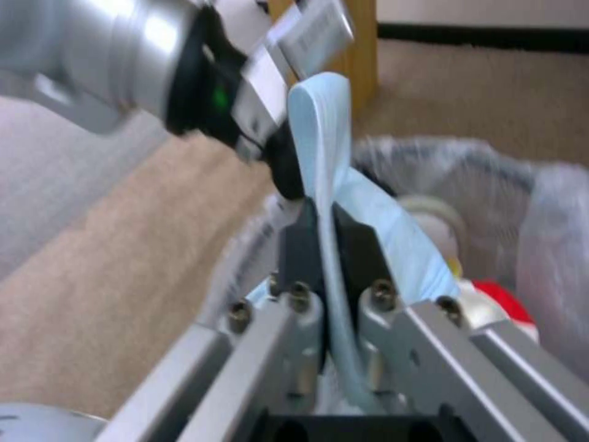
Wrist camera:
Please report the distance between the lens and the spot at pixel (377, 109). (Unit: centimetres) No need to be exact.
87 centimetres
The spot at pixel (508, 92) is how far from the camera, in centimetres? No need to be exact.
78 centimetres
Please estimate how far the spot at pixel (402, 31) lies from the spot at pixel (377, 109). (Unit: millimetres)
365 millimetres
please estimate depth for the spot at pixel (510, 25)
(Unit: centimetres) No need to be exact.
86 centimetres
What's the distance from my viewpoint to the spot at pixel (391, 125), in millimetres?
818 millimetres
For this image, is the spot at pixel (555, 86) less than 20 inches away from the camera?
no
